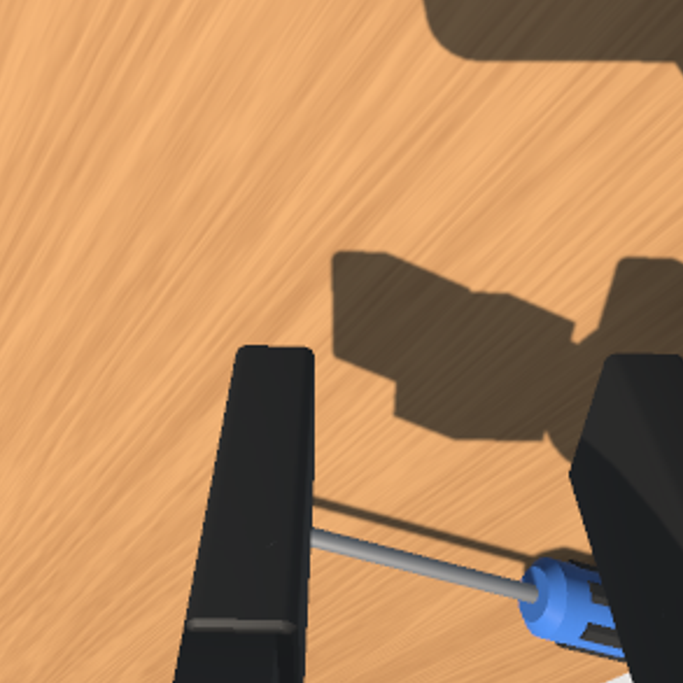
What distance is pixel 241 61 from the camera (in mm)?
100

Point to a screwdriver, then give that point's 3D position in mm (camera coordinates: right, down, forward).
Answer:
[541,595], at (49, 62, 183)

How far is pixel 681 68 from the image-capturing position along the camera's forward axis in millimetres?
101

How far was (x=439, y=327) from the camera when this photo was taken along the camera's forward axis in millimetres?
137

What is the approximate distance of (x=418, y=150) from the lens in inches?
4.34

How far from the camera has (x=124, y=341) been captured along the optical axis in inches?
5.53
